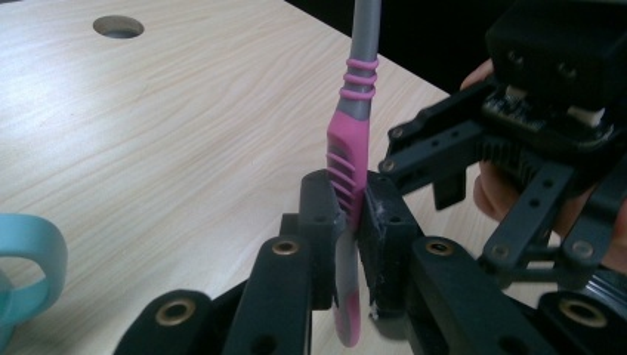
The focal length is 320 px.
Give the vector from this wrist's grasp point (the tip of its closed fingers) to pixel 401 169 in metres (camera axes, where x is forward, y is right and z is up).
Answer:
(0.034, 0.031, 0.011)

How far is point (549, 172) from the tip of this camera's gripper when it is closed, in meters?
0.084

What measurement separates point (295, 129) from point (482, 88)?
19.7 cm

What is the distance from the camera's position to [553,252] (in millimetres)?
106

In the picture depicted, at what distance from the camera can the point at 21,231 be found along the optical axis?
120 millimetres

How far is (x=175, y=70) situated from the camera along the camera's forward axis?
339 mm

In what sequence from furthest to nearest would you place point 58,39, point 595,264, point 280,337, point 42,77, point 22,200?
point 58,39
point 42,77
point 22,200
point 595,264
point 280,337

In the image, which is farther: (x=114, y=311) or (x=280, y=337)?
(x=114, y=311)

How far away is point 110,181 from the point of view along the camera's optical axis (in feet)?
0.786

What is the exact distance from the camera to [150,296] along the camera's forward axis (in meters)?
0.198

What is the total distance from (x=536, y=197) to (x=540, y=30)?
67 mm

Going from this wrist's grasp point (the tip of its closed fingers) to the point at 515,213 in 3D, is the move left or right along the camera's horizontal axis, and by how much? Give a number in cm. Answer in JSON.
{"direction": "right", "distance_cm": 5.3}

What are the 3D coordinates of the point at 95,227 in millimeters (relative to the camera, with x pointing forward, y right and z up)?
(216, -148, -33)

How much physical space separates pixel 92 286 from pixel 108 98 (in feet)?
0.580

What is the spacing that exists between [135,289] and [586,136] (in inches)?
9.66

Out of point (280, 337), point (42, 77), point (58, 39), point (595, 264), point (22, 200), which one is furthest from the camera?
point (58, 39)

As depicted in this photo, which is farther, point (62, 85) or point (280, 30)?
point (280, 30)

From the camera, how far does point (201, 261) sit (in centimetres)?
22.0

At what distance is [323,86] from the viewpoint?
39.1cm

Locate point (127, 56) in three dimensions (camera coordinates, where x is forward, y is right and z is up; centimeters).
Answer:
(33.2, -19.4, 12.6)

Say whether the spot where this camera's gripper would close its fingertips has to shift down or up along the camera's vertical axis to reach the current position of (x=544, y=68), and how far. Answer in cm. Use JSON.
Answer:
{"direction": "up", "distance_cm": 5.1}

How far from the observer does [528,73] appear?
13.6 cm

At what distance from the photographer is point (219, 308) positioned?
0.207 ft

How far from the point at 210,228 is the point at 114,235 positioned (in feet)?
0.205

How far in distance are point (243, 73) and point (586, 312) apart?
1.196ft

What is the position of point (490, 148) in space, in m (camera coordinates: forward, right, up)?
(0.152, 0.084, 0.014)
